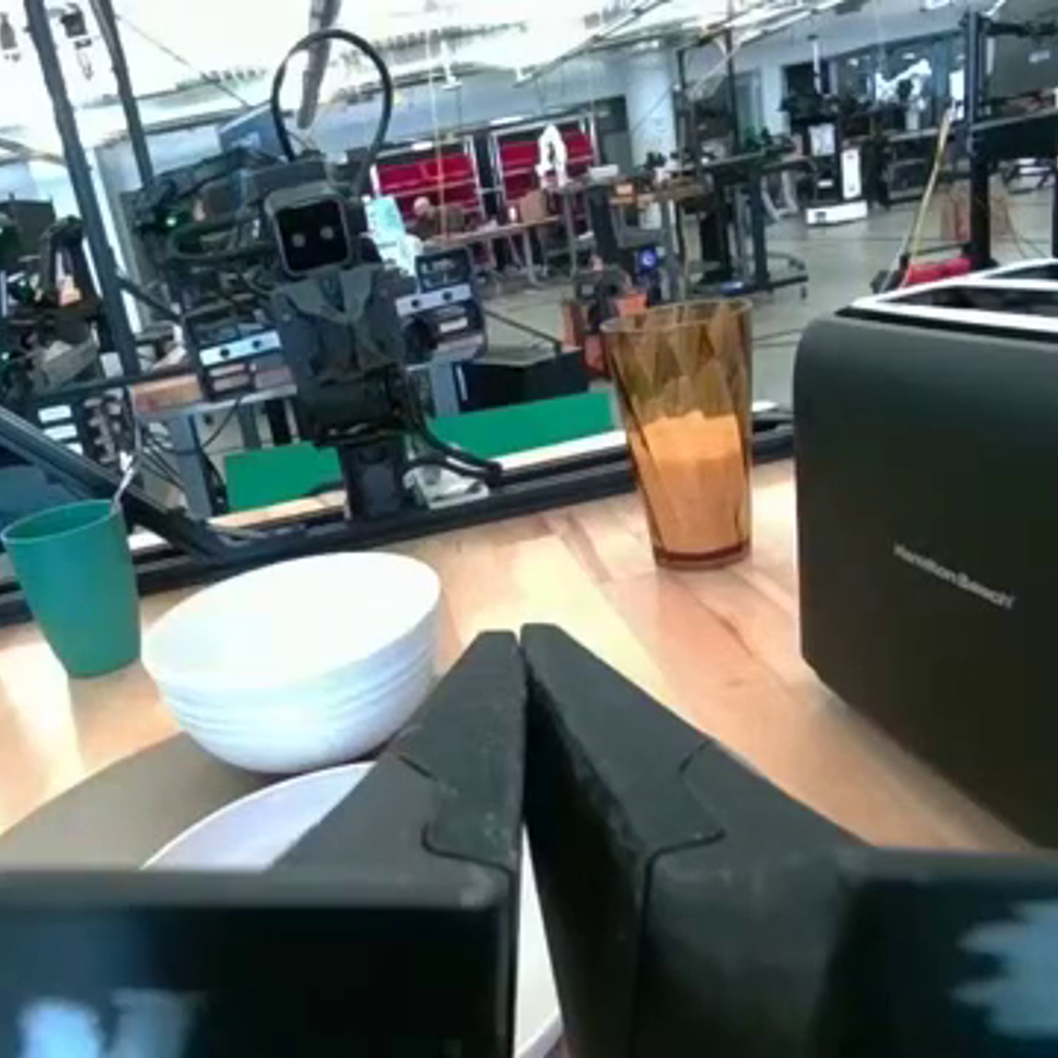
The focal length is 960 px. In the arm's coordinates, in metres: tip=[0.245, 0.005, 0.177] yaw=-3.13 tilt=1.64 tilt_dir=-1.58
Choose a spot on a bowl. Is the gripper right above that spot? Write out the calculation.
Bowl: pixel (327, 680)
Going straight down, the gripper lands: below the picture
Offset right in the picture: about -0.071 m
Offset up in the picture: about 0.284 m
Picture right, in the arm's axes = (cos(yaw), sin(yaw)) = (cos(-3.13), sin(-3.13)) = (-1.000, -0.012)
Picture up, in the arm's axes = (-sin(yaw), cos(yaw)) = (0.012, -1.000)
Move = offset right * picture right + offset up * picture up = -0.071 * (-1.000, -0.012) + 0.284 * (0.012, -1.000) = (0.074, -0.283) m
New position = tip + move = (0.245, 0.005) + (0.074, -0.283) = (0.319, -0.278) m
Length of the move = sqrt(0.074^2 + (-0.283)^2) = 0.293 m
Lined up (within 0.02 m)? 0.293 >= 0.02, so no
